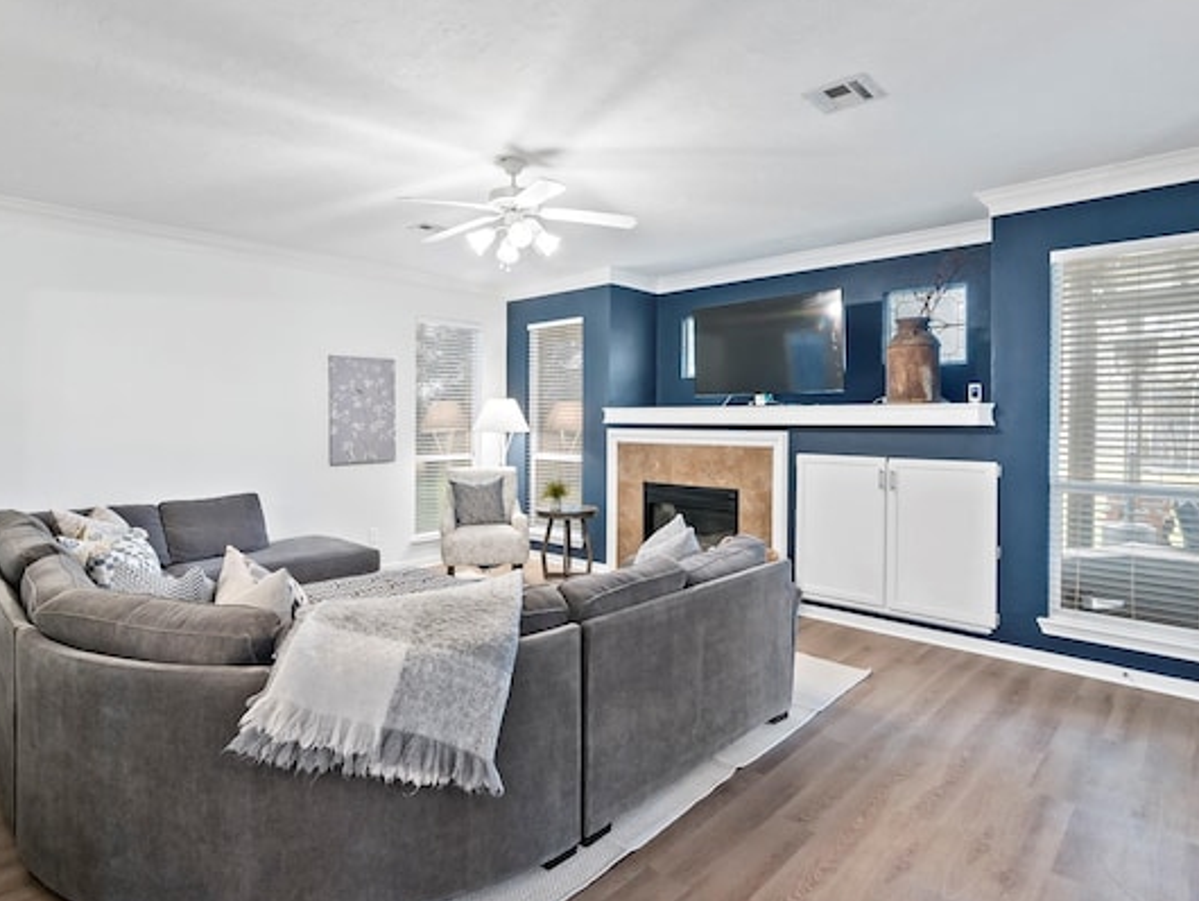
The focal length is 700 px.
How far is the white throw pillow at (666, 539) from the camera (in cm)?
307.4
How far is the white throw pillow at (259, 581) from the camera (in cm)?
224.6
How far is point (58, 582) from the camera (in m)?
2.277
